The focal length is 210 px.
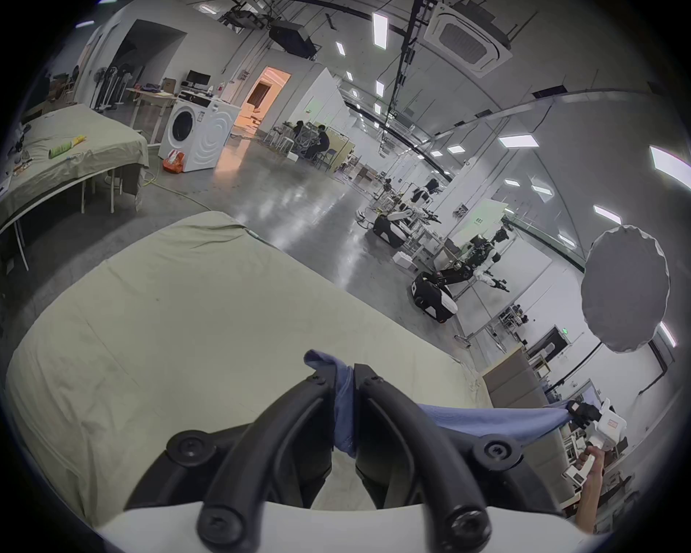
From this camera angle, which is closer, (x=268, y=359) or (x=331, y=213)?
(x=268, y=359)

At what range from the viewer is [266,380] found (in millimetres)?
448

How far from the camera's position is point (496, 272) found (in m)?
2.807

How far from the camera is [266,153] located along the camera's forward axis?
4147 millimetres

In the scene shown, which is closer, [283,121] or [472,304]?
[472,304]

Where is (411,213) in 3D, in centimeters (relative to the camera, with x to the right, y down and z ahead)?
(124.9, -120.9, 370.7)

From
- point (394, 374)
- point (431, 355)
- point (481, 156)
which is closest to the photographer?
point (394, 374)

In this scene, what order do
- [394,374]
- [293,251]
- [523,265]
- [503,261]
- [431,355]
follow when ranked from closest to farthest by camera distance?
[394,374] → [431,355] → [293,251] → [523,265] → [503,261]

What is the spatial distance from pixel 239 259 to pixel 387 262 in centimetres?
266.3

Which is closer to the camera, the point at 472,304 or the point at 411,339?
the point at 411,339

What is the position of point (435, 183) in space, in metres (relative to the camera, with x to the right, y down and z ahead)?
(1.752, -1.813, 3.519)

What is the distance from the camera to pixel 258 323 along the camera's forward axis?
55.9 cm

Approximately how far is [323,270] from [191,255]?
1403 mm

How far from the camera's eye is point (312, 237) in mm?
2312

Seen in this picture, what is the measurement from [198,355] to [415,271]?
3743 millimetres

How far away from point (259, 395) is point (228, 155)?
3.783m

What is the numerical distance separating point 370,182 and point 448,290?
5.088m

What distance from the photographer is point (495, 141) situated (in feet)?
13.556

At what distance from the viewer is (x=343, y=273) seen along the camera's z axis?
211.7 cm

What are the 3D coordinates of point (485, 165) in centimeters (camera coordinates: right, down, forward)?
(405.5, -324.4, 456.4)

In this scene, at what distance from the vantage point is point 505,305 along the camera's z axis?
7.584ft

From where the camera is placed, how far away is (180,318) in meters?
0.409

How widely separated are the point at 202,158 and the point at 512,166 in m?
7.326
